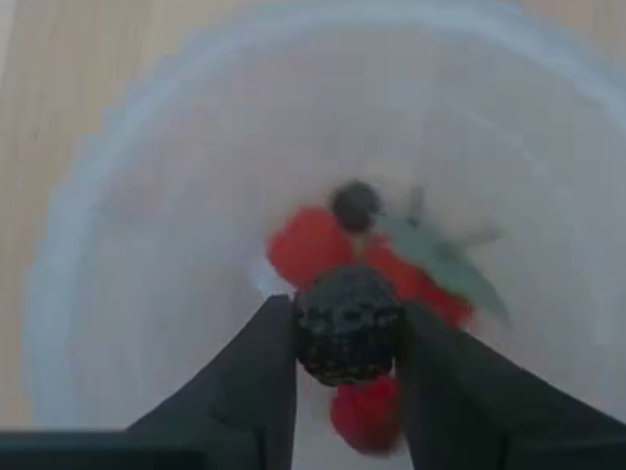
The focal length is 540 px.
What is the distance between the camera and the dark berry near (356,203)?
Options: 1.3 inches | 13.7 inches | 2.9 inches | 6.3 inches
6.3 inches
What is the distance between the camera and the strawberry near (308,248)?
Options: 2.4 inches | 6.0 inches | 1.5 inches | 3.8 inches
6.0 inches
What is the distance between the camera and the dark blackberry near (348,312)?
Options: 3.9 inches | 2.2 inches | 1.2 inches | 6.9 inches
3.9 inches
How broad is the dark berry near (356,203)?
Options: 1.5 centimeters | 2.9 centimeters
1.5 centimeters
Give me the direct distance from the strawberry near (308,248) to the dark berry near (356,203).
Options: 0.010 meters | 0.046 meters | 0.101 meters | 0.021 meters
0.021 meters
